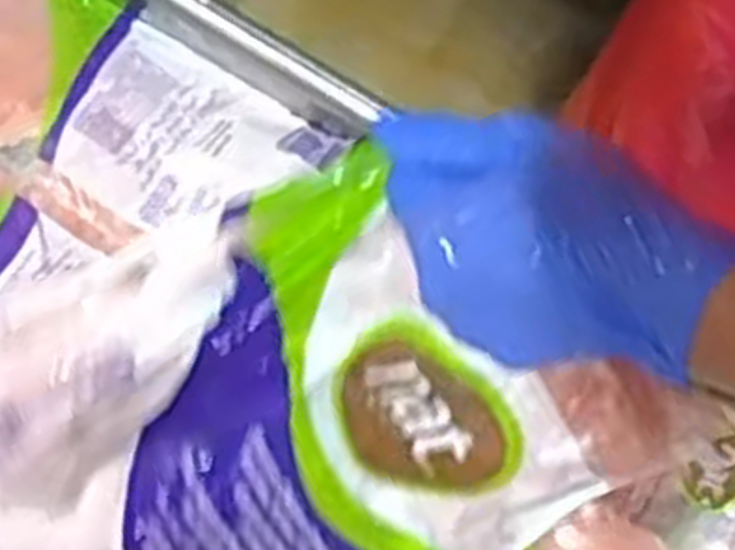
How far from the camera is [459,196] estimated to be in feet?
1.566

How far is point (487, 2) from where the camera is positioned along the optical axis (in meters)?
1.453

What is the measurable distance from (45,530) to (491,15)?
3.149 feet

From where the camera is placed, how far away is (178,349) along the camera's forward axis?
549 millimetres

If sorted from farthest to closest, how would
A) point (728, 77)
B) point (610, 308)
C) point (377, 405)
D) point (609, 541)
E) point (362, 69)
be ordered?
point (362, 69) > point (609, 541) > point (377, 405) > point (728, 77) > point (610, 308)

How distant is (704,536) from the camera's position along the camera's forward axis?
0.723 metres

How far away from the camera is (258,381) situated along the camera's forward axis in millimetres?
573

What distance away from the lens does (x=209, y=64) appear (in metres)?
0.759

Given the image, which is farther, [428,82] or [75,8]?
[428,82]

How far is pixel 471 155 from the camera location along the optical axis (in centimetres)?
48.5

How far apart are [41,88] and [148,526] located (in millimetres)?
294

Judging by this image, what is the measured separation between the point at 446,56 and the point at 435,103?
0.056 m

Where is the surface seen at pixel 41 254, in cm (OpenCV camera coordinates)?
(-17.8, -1.1, 72.3)

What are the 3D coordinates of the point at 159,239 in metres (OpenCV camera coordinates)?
(-0.086, -0.015, 0.547)

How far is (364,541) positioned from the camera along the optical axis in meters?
0.608

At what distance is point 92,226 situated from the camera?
0.739 meters

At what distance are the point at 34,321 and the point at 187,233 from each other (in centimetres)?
7.4

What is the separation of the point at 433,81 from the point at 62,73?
693mm

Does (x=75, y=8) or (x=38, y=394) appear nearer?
(x=38, y=394)

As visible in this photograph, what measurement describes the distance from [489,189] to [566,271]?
4.0cm

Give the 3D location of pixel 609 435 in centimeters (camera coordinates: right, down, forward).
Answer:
(9.9, 6.6, 56.4)

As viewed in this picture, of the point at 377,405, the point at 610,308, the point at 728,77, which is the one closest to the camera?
the point at 610,308

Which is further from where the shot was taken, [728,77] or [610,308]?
[728,77]
